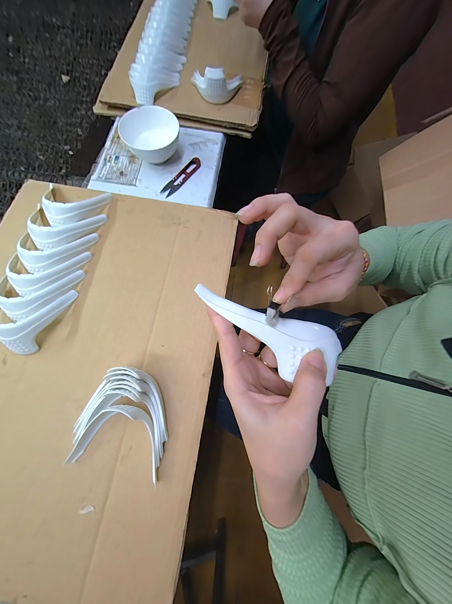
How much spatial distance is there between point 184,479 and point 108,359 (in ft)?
0.594

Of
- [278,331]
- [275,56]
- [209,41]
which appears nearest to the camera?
[278,331]

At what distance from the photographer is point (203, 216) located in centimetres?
35.3

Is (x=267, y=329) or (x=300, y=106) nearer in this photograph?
(x=267, y=329)

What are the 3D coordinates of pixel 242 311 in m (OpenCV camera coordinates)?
(0.014, 0.008, 0.177)

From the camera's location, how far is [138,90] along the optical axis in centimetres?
45.3

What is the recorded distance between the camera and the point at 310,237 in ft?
0.536

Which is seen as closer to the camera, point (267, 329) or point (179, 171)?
point (267, 329)

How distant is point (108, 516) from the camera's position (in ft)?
0.785

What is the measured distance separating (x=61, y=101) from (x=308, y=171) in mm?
726

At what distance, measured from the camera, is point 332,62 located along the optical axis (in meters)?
0.419

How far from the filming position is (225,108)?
0.471m

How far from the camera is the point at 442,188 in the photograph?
43.4cm

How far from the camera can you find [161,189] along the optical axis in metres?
0.436

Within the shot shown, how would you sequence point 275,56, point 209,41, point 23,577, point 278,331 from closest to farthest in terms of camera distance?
point 278,331, point 23,577, point 275,56, point 209,41

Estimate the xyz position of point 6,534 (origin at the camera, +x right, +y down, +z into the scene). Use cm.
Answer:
(-24.8, 26.2, 22.9)

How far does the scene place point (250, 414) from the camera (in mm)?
146

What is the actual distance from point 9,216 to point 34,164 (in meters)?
0.230

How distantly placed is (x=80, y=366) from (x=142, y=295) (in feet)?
0.421

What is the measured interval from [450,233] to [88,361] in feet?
1.588

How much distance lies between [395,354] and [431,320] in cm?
4.6

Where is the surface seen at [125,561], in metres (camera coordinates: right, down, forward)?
(-0.113, 0.292, 0.229)

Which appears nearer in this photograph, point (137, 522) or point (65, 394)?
point (137, 522)
